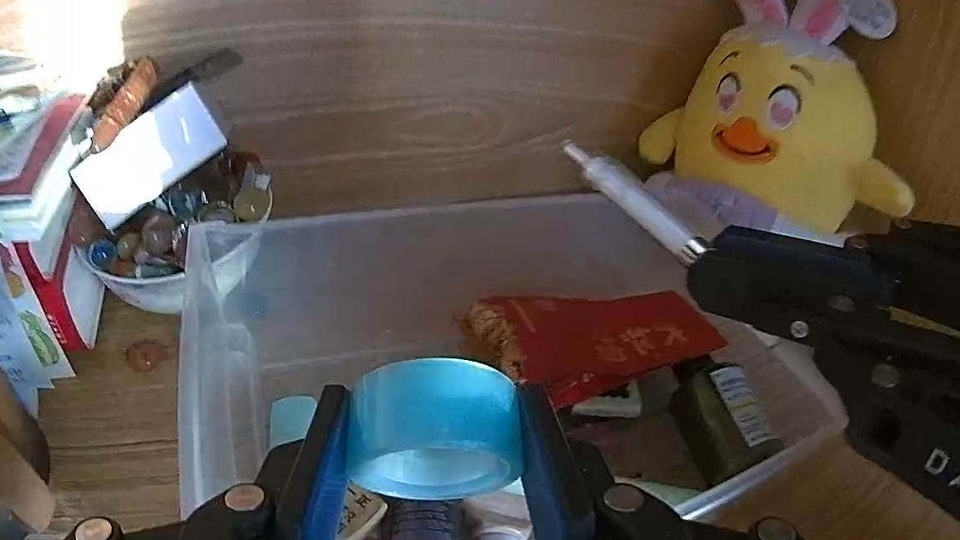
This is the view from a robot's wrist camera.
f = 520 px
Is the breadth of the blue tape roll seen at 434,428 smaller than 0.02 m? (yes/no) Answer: No
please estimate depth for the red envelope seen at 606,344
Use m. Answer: Approximately 0.232 m
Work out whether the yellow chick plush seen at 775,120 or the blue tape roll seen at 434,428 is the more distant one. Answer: The yellow chick plush
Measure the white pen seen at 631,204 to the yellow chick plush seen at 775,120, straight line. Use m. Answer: Approximately 0.195 m
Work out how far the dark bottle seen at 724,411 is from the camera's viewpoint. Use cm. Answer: Approximately 19.6 cm
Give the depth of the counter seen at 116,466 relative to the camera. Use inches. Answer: Approximately 7.4 in
